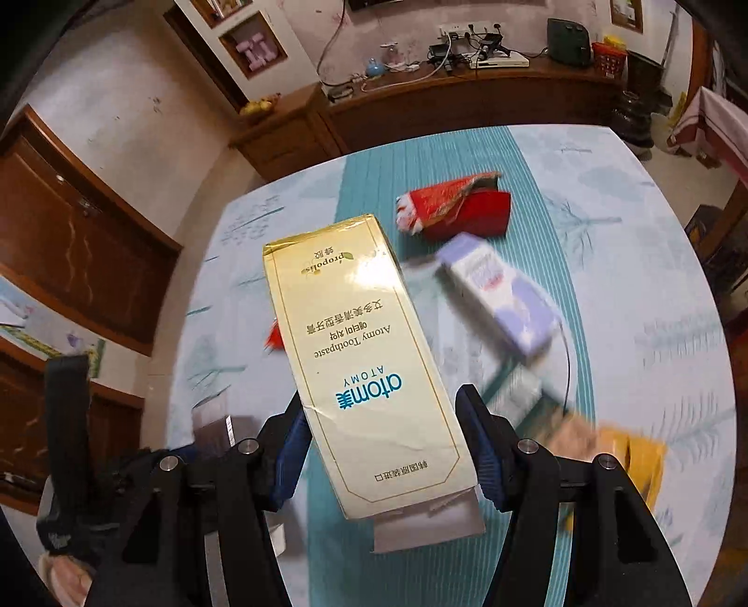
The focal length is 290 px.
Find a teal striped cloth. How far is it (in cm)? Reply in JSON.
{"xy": [367, 184], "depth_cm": 30.5}
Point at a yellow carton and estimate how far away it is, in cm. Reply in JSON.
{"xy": [385, 428], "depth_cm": 7.9}
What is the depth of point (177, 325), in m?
1.485
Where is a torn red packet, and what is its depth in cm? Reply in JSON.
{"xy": [471, 203], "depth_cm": 21.3}
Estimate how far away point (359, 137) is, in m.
1.449
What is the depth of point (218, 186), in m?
2.079
